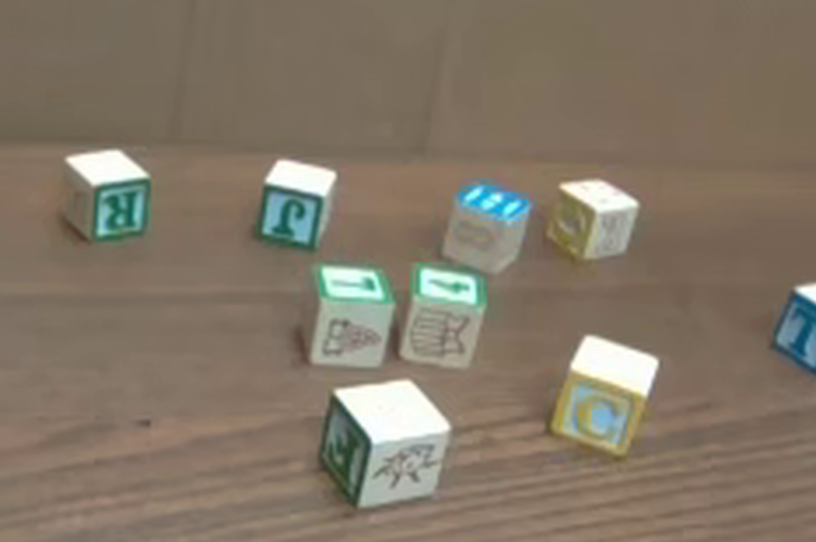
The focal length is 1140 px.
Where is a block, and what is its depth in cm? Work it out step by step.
Position in the image: (383, 452)
Endpoints: (323, 444), (446, 444)
Apparent span = 446 - 323 = 123 px
Real span ≈ 4.2 cm
Distance = focal length * real span / apparent span = 1140 * 4.2 / 123 = 38.9 cm
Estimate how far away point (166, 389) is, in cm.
42.9
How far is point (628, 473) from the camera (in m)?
0.42
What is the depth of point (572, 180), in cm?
68.0
